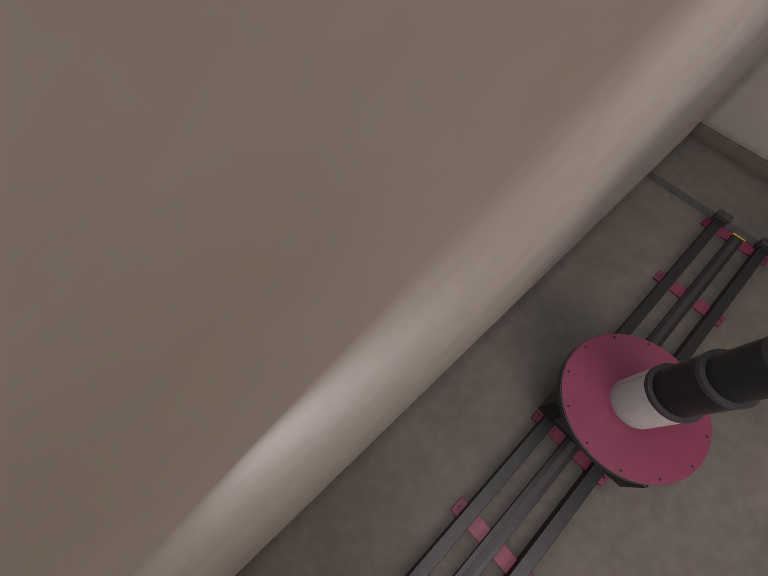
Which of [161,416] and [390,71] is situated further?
[161,416]

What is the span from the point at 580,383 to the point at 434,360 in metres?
0.661

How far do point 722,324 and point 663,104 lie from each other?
5.012ft

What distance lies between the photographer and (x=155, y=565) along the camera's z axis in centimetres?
35.6

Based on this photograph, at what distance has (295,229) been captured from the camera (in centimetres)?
14.0

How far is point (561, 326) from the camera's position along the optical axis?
1621 millimetres

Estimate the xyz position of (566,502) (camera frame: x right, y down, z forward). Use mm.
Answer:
(621, 730, 1300)

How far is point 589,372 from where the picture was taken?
50.14 inches

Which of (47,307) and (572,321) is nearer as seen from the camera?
(47,307)

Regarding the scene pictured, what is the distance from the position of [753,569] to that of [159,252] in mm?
1968

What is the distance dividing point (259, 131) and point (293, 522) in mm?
1480

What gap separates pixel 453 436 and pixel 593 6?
1424 mm

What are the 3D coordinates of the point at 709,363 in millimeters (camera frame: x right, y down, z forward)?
(770, 179, 904)

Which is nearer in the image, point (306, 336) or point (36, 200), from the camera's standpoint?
point (36, 200)

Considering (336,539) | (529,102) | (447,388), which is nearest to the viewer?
(529,102)

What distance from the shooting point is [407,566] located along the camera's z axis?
124.5 centimetres

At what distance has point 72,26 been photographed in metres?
0.060

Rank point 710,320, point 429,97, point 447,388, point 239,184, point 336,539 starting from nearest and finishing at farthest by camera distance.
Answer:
1. point 239,184
2. point 429,97
3. point 336,539
4. point 447,388
5. point 710,320

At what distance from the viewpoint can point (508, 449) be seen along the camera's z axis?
1.406 metres

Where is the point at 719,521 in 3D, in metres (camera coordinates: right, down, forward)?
(1.160, 0.807, 1.321)

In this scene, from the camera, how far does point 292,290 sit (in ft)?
0.562

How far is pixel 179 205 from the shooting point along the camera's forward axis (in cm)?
9.8

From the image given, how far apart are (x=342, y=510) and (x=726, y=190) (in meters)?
2.379
